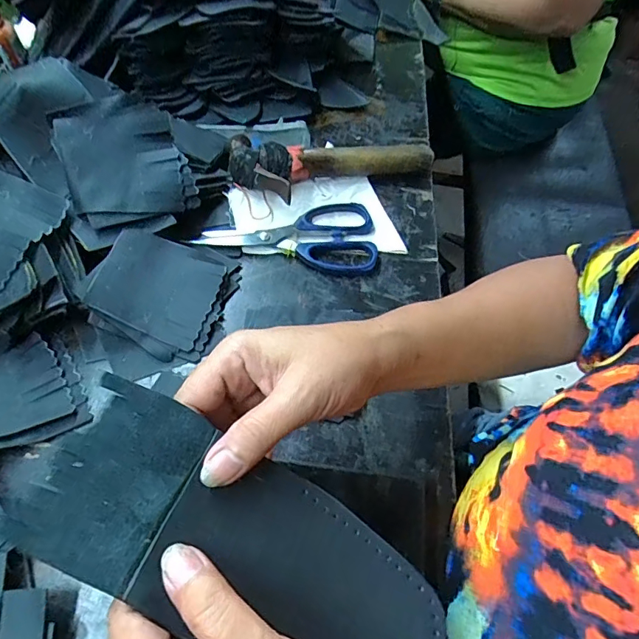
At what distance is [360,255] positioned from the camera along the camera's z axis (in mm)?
458

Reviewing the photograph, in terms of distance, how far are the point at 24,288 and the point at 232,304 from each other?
16.4 cm

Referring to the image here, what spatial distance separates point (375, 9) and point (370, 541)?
0.730 metres

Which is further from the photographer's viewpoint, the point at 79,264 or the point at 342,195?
the point at 342,195

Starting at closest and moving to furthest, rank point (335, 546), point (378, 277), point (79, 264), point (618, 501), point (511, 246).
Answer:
1. point (618, 501)
2. point (335, 546)
3. point (79, 264)
4. point (378, 277)
5. point (511, 246)

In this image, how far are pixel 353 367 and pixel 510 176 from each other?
745mm

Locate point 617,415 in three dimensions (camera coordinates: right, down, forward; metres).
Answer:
(0.134, 0.043, 0.207)

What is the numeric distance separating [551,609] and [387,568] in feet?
0.258

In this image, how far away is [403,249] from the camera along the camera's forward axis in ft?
1.524

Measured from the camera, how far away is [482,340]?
1.017 feet

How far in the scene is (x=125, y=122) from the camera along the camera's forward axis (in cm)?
40.9

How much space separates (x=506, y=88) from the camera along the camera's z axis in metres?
0.809

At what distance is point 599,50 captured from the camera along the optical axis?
2.666 feet

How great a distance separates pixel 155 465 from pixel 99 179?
286mm

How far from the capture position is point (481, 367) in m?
0.323

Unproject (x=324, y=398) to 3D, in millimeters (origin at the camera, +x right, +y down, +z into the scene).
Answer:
(2, 41, 235)

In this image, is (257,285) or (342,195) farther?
(342,195)

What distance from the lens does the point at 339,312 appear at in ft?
1.380

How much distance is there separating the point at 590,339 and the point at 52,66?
48.7 centimetres

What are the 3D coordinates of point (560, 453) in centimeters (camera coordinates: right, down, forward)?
(11.7, 6.5, 22.3)

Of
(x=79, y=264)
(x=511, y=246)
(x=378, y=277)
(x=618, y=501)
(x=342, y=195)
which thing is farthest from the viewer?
(x=511, y=246)

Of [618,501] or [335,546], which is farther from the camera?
[335,546]

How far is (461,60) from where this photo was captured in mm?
811
